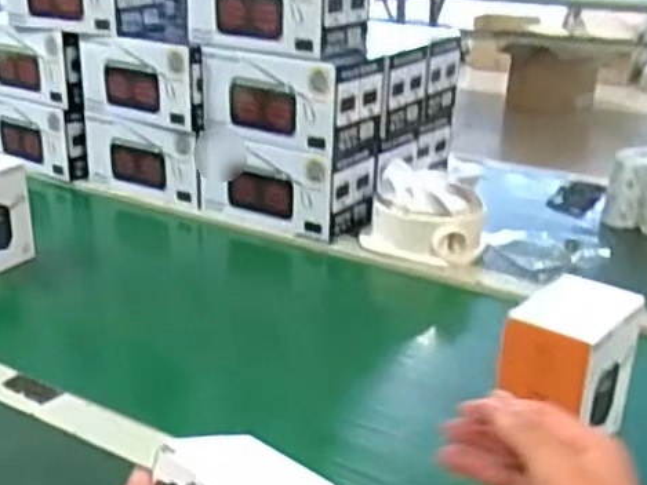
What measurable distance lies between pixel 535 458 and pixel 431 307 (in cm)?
53.3

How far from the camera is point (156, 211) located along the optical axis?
3.564ft

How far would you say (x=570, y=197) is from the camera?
1.145 m

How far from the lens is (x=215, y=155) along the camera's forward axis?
3.350 ft

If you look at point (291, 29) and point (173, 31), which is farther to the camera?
point (173, 31)

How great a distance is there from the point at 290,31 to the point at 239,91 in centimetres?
9.2

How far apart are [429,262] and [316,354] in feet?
0.723

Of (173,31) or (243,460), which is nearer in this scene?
(243,460)

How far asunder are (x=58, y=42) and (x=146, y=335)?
0.404m

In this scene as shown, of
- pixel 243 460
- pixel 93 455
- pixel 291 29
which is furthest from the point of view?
pixel 291 29

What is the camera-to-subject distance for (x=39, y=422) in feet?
2.041

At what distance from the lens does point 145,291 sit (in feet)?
3.735

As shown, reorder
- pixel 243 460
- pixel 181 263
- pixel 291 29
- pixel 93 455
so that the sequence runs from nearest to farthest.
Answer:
pixel 243 460, pixel 93 455, pixel 291 29, pixel 181 263

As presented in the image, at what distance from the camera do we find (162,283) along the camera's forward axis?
1120 mm

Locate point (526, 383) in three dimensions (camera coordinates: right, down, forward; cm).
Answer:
(13.9, 9.7, 58.5)

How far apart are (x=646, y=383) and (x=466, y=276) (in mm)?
215

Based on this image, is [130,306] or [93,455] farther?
[130,306]

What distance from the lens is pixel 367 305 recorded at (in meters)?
0.991

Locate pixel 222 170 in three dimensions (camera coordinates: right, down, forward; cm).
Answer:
(-12.0, -8.6, 101.9)

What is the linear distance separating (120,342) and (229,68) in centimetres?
44.2

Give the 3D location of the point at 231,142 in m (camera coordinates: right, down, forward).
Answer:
(-0.109, -0.116, 1.002)

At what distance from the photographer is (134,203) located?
110.3 cm

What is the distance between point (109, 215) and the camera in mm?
1169
